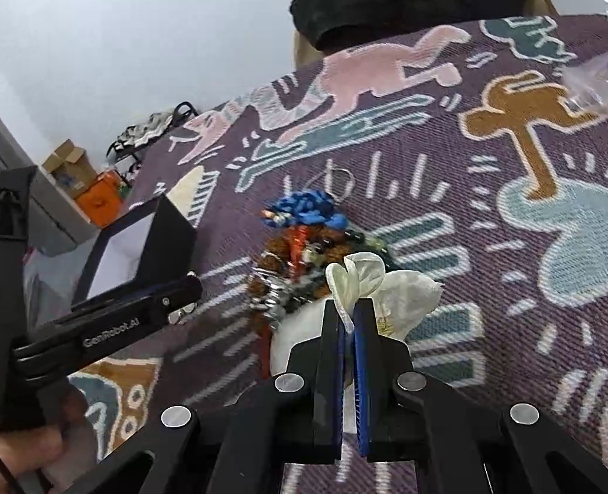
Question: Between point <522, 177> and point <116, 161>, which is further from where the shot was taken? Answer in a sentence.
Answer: The farther one is point <116, 161>.

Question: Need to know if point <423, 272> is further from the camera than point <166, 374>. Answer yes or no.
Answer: no

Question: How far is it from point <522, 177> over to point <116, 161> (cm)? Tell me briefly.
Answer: Looks like 220.0 cm.

